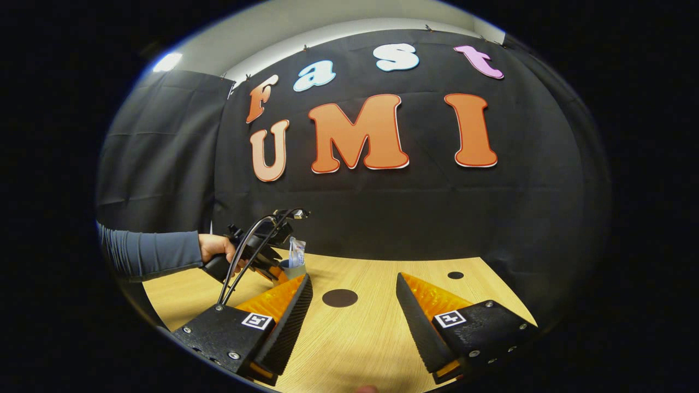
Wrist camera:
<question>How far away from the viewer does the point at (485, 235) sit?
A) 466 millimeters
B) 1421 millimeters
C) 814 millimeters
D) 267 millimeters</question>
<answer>A</answer>
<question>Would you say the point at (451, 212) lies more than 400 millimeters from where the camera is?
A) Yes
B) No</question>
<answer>A</answer>
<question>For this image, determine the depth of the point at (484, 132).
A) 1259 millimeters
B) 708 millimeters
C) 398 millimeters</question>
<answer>C</answer>
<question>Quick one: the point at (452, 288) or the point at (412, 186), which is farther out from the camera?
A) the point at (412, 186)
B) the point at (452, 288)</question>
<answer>A</answer>
